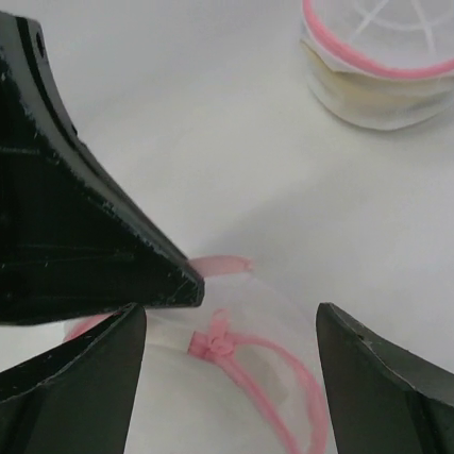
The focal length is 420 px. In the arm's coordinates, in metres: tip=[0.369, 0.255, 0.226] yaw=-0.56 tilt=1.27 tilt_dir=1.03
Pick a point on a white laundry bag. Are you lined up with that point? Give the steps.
White laundry bag: at (390, 63)
Spot straight below the gripper: (252, 381)
Error right in the picture ≈ 0.114 m
Error up in the picture ≈ 0.223 m
Picture right, in the arm's axes = (cos(yaw), sin(yaw)) = (cos(-0.56), sin(-0.56)) = (0.847, -0.531)
Picture up, in the arm's axes = (-sin(yaw), cos(yaw)) = (0.531, 0.847)
Move = error right × picture right + error up × picture up = 0.114 × (0.847, -0.531) + 0.223 × (0.531, 0.847) = (0.215, 0.128) m
Target = tip + move = (0.369, 0.255) + (0.215, 0.128) = (0.584, 0.383) m
Length of the move = √(0.215² + 0.128²) = 0.250 m
Lined up (within 0.02 m)? 0.250 ≥ 0.02, so no
